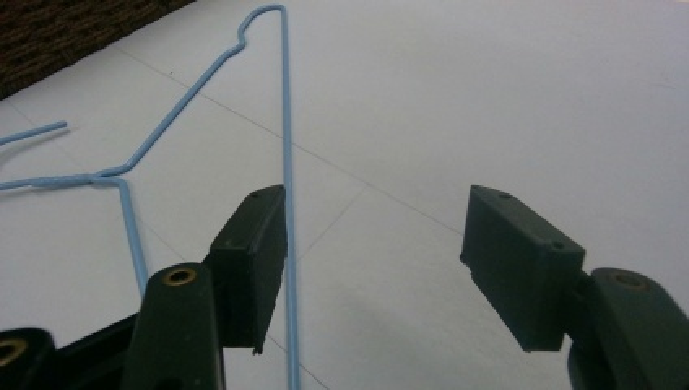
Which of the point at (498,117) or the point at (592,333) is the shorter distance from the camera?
The point at (592,333)
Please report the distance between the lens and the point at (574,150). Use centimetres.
About 20.3 cm
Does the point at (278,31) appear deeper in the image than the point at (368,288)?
Yep
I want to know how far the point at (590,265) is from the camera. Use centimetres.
About 16.0 cm
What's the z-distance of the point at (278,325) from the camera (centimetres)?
About 15.4 cm
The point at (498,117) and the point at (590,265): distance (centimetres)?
About 10.5 cm
